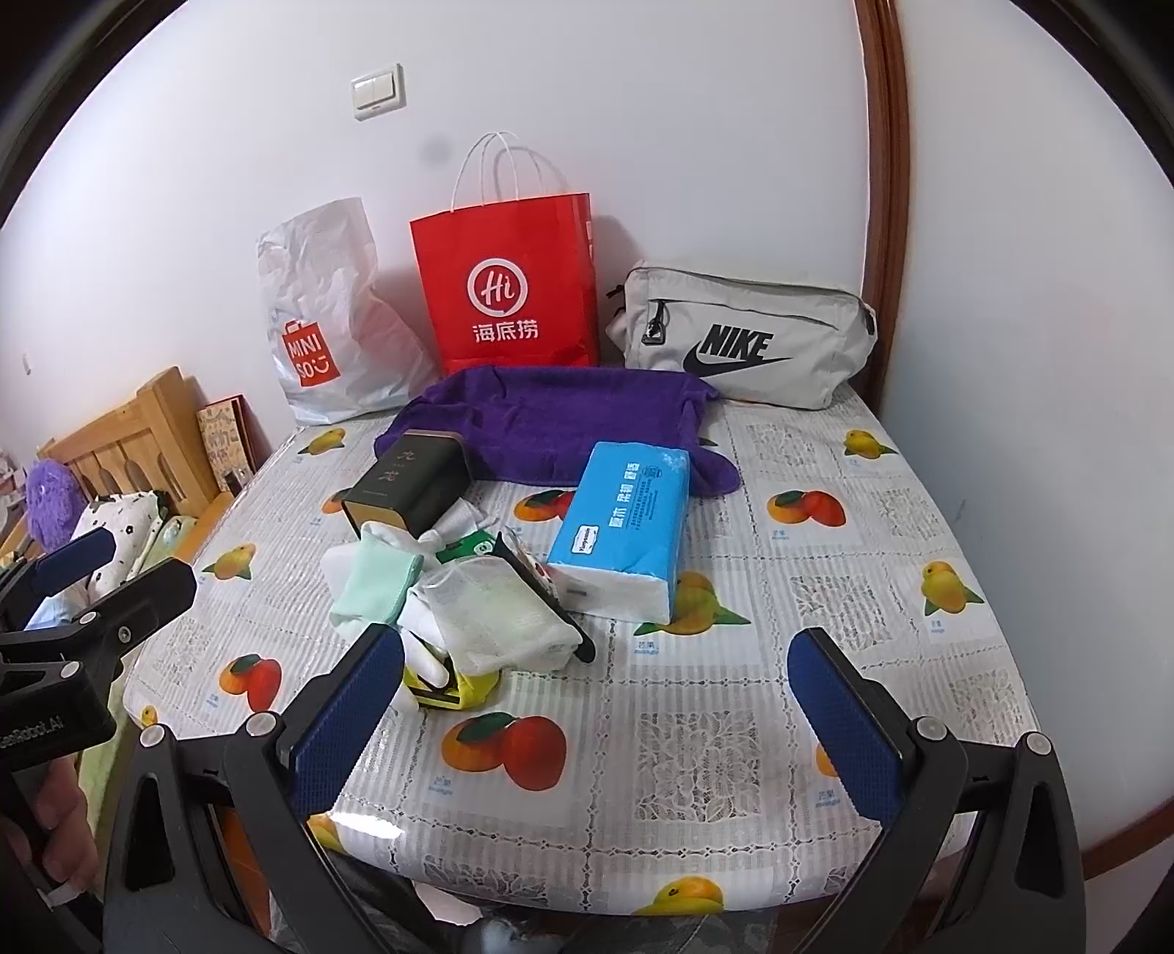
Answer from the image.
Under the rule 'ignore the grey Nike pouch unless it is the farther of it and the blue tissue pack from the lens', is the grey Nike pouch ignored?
no
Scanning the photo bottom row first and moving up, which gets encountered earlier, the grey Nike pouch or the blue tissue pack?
the blue tissue pack
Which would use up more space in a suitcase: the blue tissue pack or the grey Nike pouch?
the grey Nike pouch
